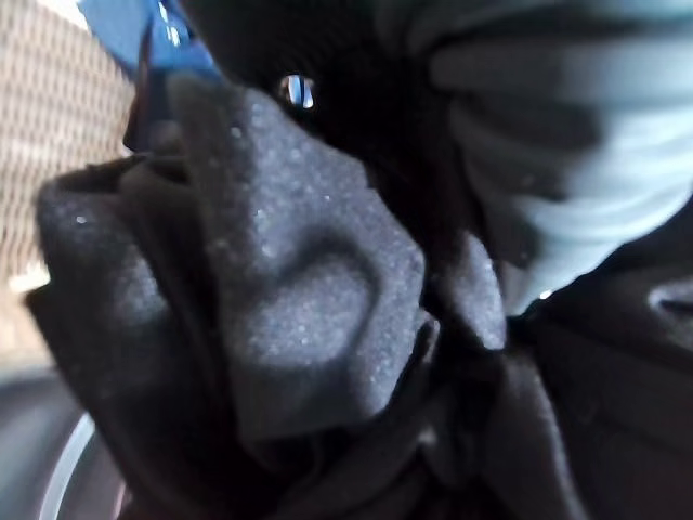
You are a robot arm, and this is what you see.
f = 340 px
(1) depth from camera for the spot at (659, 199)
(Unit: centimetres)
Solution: 6.0 centimetres
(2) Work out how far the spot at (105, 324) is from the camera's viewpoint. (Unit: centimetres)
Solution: 5.5 centimetres
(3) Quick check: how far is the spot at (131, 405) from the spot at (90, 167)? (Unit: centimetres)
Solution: 4.6 centimetres
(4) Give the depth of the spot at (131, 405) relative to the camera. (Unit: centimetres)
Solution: 6.0 centimetres
